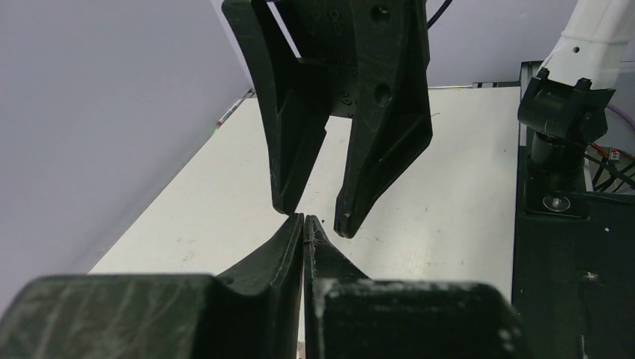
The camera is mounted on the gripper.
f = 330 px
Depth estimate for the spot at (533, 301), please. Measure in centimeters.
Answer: Looks like 36.3 centimeters.
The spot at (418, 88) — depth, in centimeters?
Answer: That's 15.9 centimeters.
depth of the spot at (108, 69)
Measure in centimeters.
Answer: 66.1 centimeters from the camera.
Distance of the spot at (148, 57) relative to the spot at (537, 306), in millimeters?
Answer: The distance is about 847 millimeters.
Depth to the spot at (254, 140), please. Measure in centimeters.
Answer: It's roughly 79.2 centimeters from the lens.
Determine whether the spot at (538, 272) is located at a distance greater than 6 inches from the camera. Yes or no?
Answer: Yes
